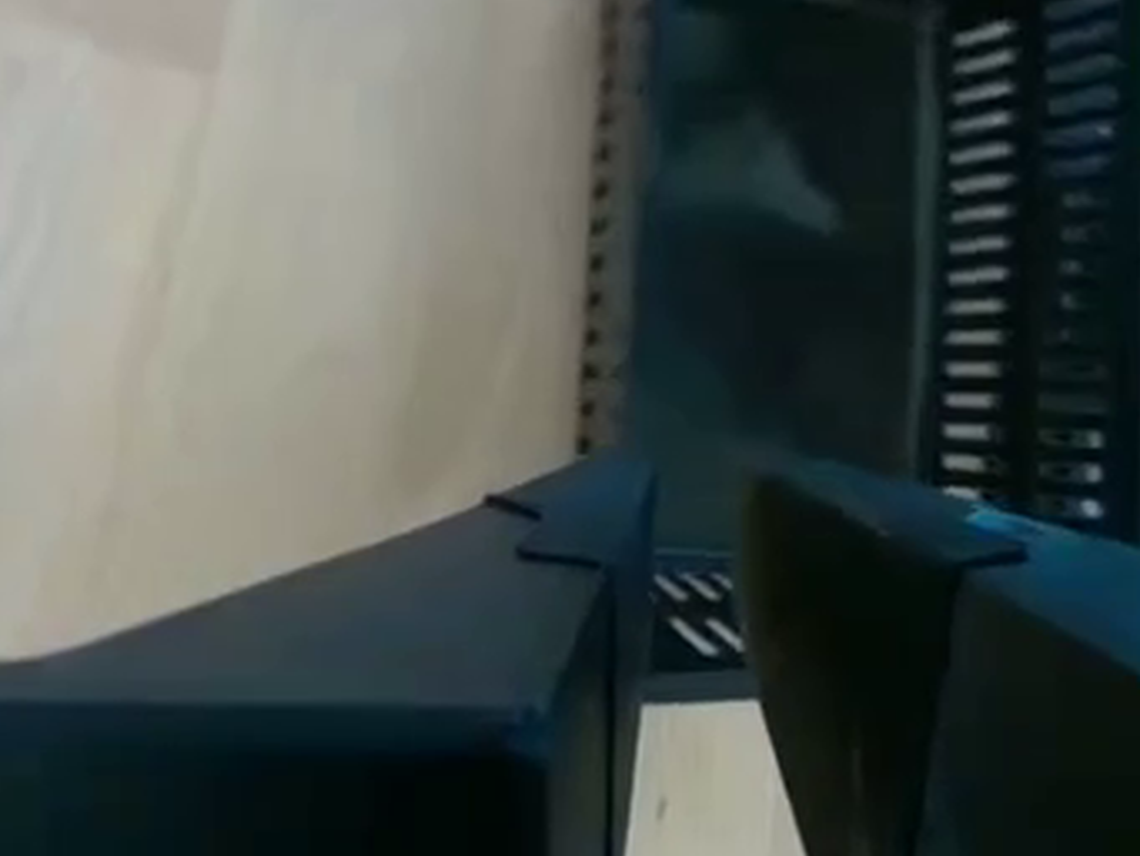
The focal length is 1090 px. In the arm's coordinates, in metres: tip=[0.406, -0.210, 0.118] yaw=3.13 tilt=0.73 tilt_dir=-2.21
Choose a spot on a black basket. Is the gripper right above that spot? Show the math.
Black basket: at (877, 272)
Going straight down, the gripper lands at: (361, 537)
Offset right in the image ≈ 0.113 m
Offset up in the image ≈ 0.062 m
Image right, in the arm's axes = (cos(yaw), sin(yaw)) = (cos(3.13), sin(3.13)) = (-1.000, 0.012)
Image up, in the arm's axes = (-sin(yaw), cos(yaw)) = (-0.012, -1.000)
Move = offset right × image right + offset up × image up = 0.113 × (-1.000, 0.012) + 0.062 × (-0.012, -1.000) = (-0.114, -0.061) m
Target = tip + move = (0.406, -0.210) + (-0.114, -0.061) = (0.292, -0.271) m
Distance to move = √((-0.114)² + (-0.061)²) = 0.129 m
Lined up (within 0.02 m)? 0.129 ≥ 0.02, so no
